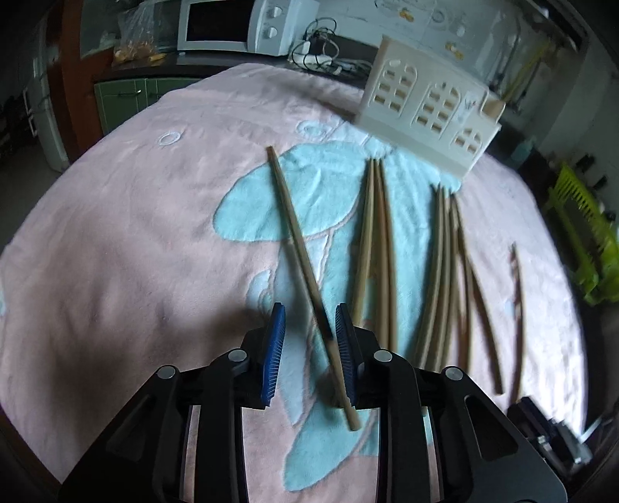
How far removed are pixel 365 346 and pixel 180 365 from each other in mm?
94

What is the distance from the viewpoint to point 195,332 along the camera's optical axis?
0.371ft

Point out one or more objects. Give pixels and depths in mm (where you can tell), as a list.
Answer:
- pink towel [115, 252]: 123 mm
- white microwave [231, 23]
- slanted chopstick [298, 247]: 160 mm
- cream utensil holder [430, 108]: 237 mm

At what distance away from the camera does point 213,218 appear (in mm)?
157

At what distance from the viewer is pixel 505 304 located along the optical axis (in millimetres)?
178

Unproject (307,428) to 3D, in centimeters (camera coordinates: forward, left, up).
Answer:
(9.9, 0.2, -9.4)

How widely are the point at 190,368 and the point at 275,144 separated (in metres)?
0.21

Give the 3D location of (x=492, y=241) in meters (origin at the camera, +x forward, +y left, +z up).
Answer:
(0.229, -0.220, 0.011)

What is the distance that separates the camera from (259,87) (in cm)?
32.6

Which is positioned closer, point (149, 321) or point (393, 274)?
point (149, 321)

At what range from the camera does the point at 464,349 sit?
0.466ft

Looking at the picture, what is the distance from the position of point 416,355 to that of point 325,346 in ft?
0.20

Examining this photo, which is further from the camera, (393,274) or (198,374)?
(393,274)

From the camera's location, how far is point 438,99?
22.3 cm

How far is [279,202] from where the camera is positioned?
18.1 centimetres

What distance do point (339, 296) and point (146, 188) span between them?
0.17 meters

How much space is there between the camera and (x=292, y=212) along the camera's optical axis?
175 millimetres
